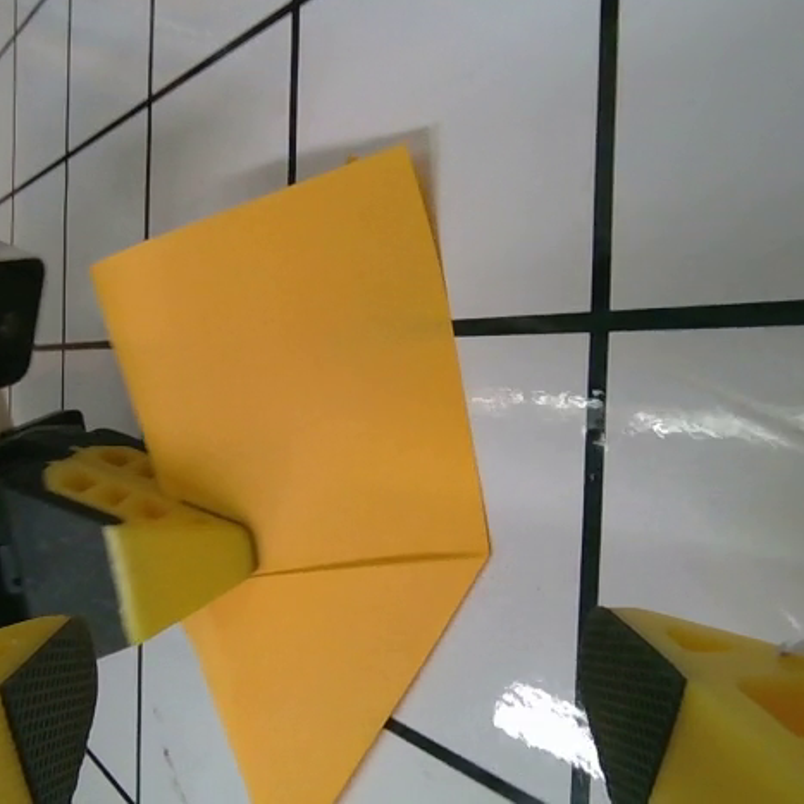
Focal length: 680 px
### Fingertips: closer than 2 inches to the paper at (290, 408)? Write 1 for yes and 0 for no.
0

